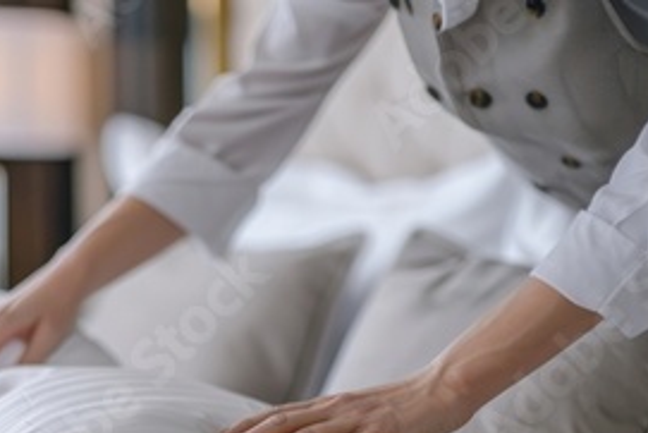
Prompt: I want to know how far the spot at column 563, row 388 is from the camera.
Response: approx. 5.6 ft

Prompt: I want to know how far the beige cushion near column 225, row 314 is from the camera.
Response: approx. 7.3 ft

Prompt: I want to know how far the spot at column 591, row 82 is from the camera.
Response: approx. 5.8 ft

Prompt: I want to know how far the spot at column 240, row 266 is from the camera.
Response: approx. 7.4 ft

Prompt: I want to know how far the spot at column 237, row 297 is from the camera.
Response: approx. 7.3 ft

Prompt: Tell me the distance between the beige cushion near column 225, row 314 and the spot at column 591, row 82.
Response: approx. 1.8 ft

